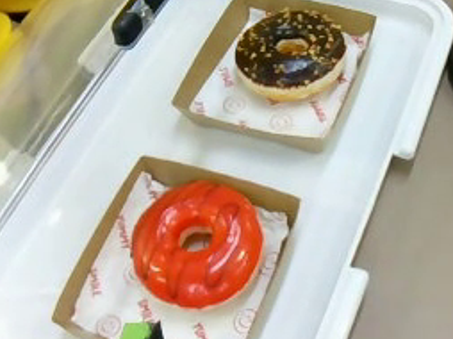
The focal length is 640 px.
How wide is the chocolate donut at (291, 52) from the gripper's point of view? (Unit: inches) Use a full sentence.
The true width of the chocolate donut at (291, 52) is 3.5 in.
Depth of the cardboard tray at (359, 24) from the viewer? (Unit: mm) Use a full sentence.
The cardboard tray at (359, 24) lies at roughly 557 mm from the camera.
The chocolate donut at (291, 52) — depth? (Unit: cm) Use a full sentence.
The camera sees the chocolate donut at (291, 52) at a depth of 53.0 cm.
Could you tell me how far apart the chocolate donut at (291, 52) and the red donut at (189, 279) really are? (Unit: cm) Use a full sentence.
The 3D distance between the chocolate donut at (291, 52) and the red donut at (189, 279) comes to 21.4 cm.
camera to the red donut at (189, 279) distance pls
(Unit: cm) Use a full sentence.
From the lens, the red donut at (189, 279) is about 41.3 cm away.
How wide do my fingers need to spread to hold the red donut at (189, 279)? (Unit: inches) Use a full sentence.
A gripper closing on the red donut at (189, 279) needs an opening of about 3.5 in.
